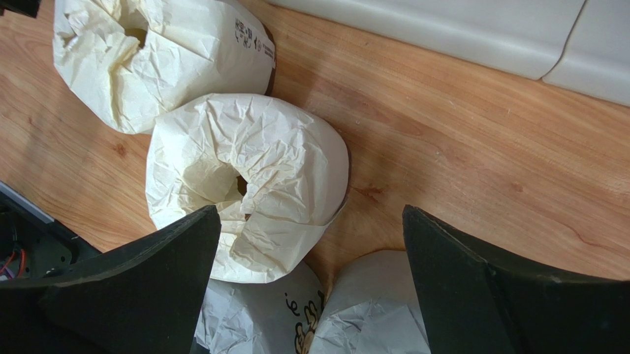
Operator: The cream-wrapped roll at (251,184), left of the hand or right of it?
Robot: left
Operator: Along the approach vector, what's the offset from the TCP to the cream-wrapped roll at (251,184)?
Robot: 0.018 m
